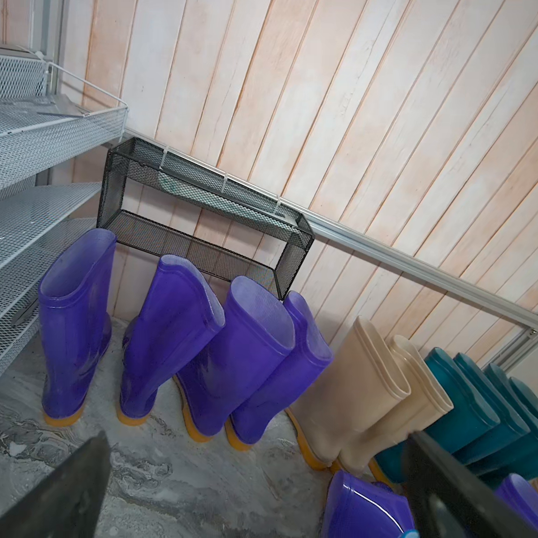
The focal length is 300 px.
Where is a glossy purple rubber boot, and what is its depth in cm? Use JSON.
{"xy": [74, 284], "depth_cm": 34.7}
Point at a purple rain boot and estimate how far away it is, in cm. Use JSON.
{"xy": [181, 316], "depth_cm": 46.0}
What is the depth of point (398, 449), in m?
0.599
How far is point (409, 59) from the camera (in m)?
0.510
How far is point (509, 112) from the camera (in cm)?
55.7
